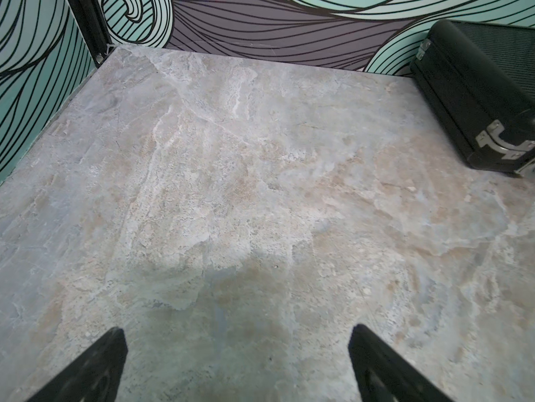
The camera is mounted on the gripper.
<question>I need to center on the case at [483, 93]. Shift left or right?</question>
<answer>Hmm, right.</answer>
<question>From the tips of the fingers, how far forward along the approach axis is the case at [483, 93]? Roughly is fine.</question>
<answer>19 cm.</answer>
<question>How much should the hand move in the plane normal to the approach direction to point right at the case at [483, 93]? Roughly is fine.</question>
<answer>It's 25 cm to the right and 8 cm up in the gripper's frame.</answer>
